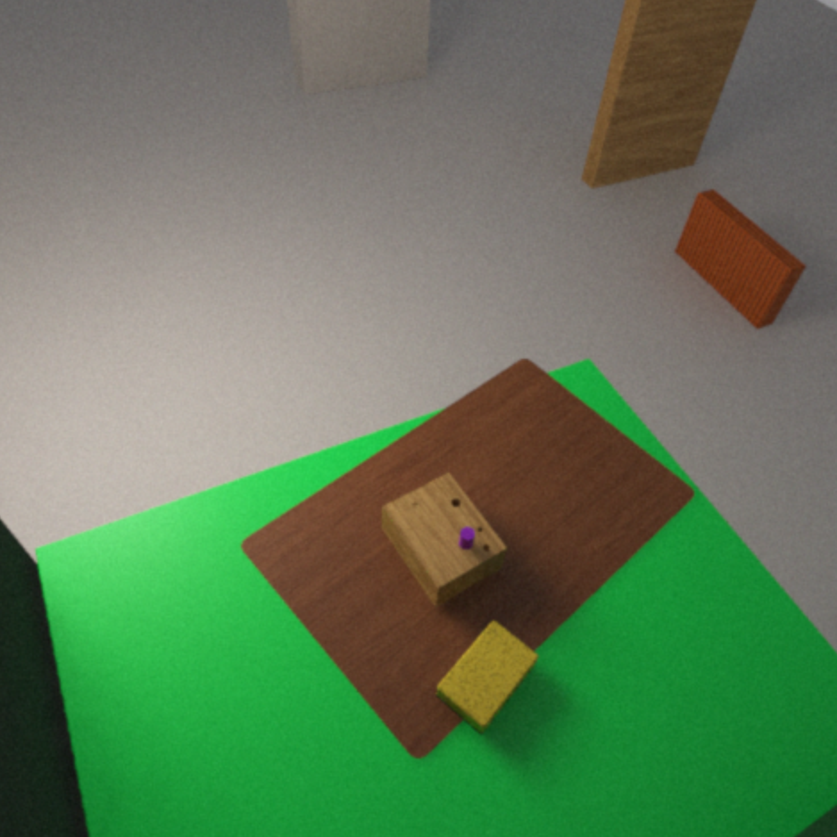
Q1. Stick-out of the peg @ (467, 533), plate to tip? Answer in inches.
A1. Approx. 1.1 inches

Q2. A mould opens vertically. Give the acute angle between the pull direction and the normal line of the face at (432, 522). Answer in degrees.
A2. Approx. 0°

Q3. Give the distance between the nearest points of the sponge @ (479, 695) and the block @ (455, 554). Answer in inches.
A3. Approx. 2.6 inches

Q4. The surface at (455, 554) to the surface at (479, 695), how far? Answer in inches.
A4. Approx. 7.1 inches

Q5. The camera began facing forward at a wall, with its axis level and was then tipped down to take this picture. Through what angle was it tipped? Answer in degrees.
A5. Approx. 51°

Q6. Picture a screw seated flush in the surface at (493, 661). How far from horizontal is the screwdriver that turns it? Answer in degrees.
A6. Approx. 90°

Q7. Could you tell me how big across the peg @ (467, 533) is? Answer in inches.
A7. Approx. 0.8 inches

